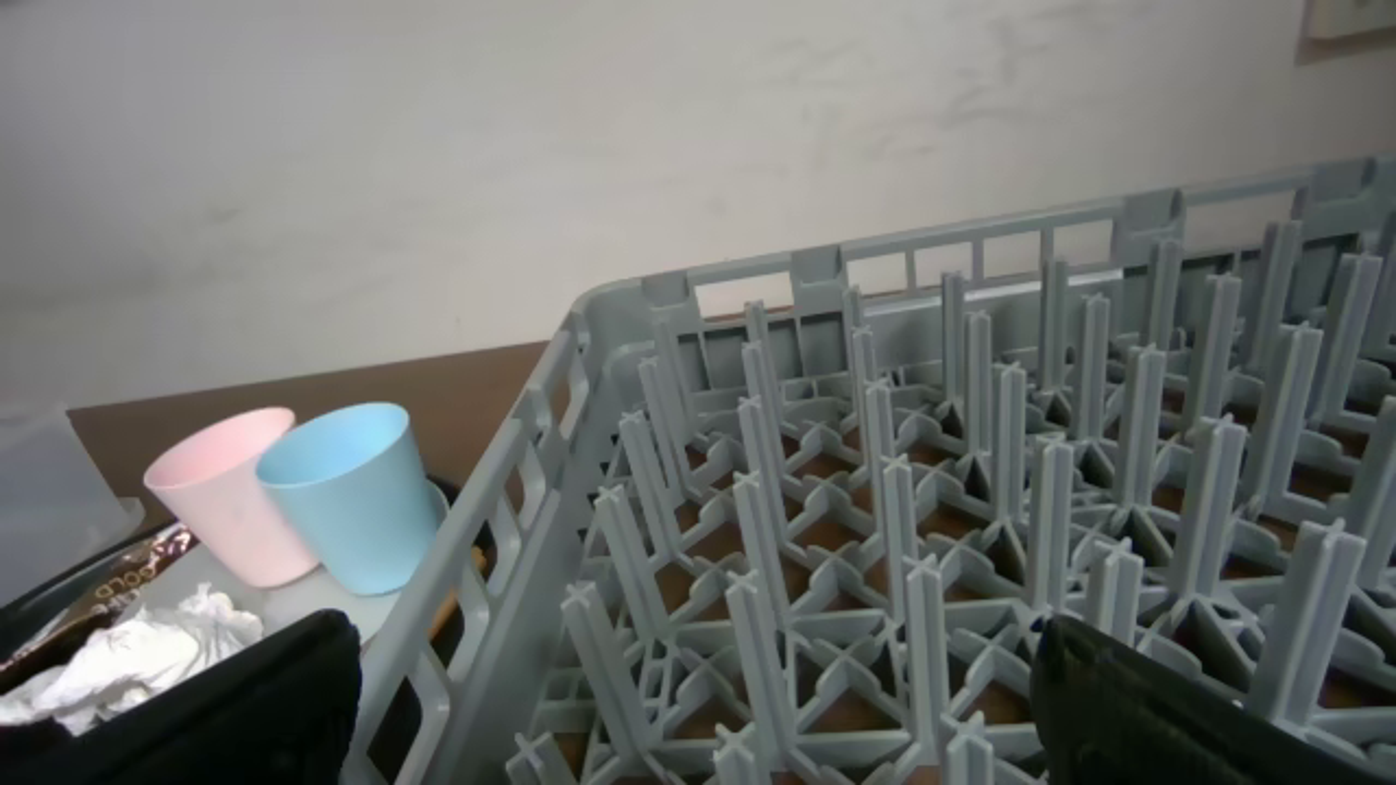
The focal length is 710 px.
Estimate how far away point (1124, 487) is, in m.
0.303
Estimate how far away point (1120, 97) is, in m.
0.522
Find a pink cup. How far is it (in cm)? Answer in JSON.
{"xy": [265, 544], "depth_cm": 38.7}
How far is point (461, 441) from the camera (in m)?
0.532
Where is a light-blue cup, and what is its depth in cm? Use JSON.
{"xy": [341, 476], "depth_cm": 33.1}
